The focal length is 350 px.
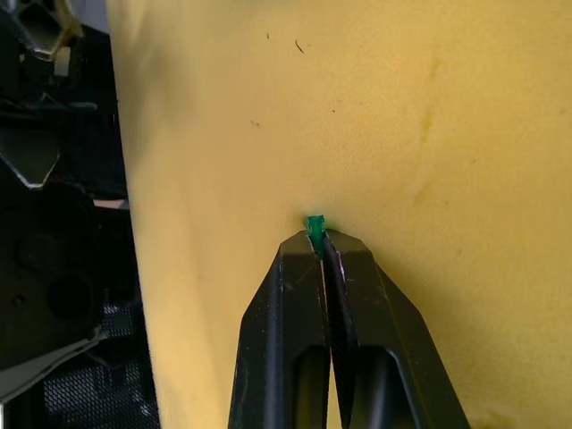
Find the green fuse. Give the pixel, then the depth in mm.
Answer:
(314, 222), 99 mm

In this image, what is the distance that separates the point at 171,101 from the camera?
172 millimetres

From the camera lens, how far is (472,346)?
70 mm

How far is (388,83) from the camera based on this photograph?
0.08 metres

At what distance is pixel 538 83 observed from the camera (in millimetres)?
60

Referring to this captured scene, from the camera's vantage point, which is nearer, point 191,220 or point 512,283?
point 512,283

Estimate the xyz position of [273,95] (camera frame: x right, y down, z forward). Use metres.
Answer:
(-0.005, -0.037, 0.112)

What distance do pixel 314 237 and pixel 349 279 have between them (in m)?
0.02

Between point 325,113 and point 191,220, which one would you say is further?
point 191,220

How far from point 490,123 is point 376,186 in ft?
0.09

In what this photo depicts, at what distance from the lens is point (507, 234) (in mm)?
65

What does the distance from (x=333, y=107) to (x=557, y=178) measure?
53 millimetres

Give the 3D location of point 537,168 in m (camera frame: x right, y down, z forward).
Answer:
(0.044, -0.008, 0.061)

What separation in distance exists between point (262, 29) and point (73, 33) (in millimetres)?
84

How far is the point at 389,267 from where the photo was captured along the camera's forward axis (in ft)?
0.27

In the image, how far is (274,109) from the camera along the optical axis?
0.11 meters

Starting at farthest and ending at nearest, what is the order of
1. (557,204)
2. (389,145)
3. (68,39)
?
(68,39), (389,145), (557,204)

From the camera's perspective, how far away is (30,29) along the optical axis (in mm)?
129
